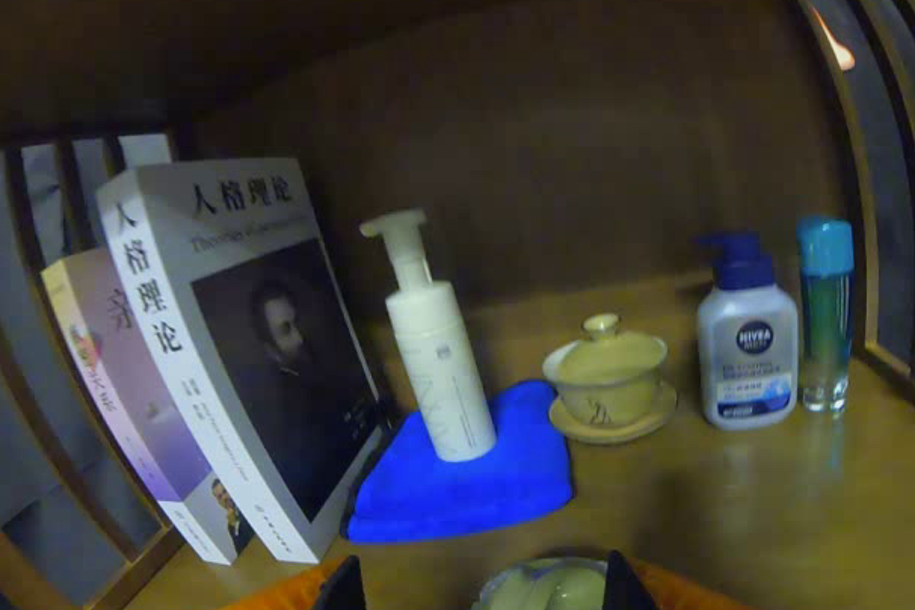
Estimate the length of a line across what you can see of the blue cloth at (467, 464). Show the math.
True span ≈ 13.1 cm
Opposite edges: (358, 492), (564, 441)
Apparent span = √((564 − 358)² + (492 − 441)²) = 212 px
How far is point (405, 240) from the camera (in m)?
0.282
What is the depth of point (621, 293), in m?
0.361
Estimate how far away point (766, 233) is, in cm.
31.6
